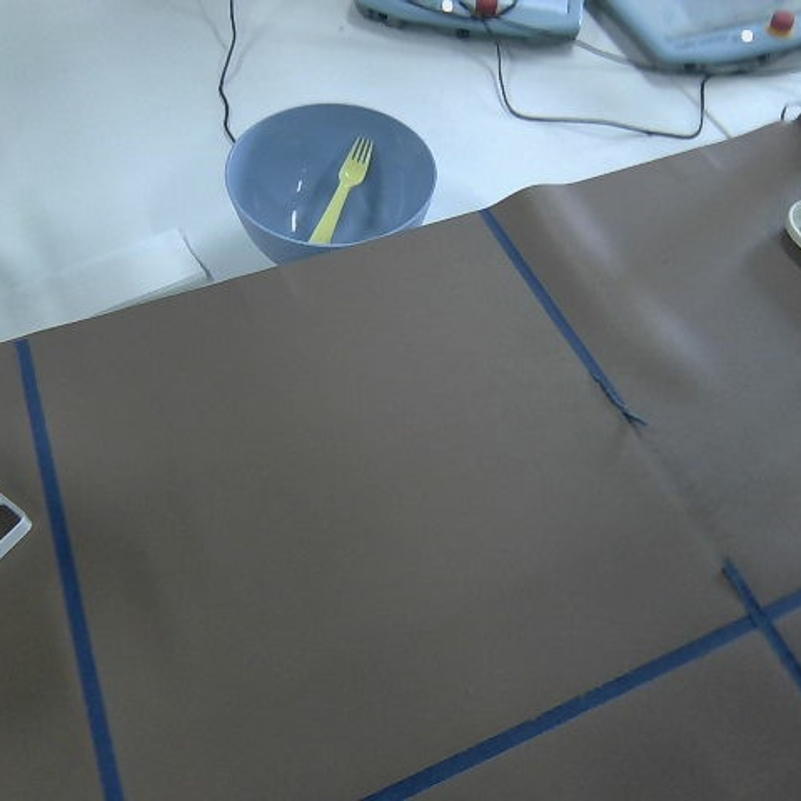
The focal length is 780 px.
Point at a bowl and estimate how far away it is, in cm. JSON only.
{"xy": [284, 162], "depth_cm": 76.6}
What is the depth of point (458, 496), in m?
0.535
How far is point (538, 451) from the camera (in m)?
0.557
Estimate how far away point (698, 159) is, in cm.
73.8
